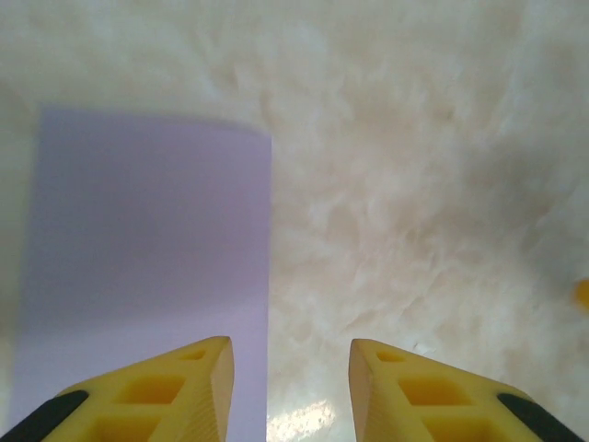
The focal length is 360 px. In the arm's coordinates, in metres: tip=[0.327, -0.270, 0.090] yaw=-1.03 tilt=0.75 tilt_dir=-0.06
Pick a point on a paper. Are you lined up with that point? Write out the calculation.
Paper: pixel (148, 249)
Where the gripper would land if lowered vertically: (211, 321)
Offset right in the picture ≈ -0.028 m
Offset up in the picture ≈ 0.031 m
Picture right, in the arm's axes = (cos(yaw), sin(yaw)) = (cos(-1.03), sin(-1.03)) = (0.515, -0.857)
Picture up, in the arm's axes = (-sin(yaw), cos(yaw)) = (0.857, 0.515)
Move = offset right * picture right + offset up * picture up = -0.028 * (0.515, -0.857) + 0.031 * (0.857, 0.515) = (0.012, 0.040) m
New position = tip + move = (0.327, -0.270) + (0.012, 0.040) = (0.339, -0.230) m
Length of the move = sqrt(0.012^2 + 0.040^2) = 0.042 m
Lined up (within 0.02 m)? 0.042 >= 0.02, so no
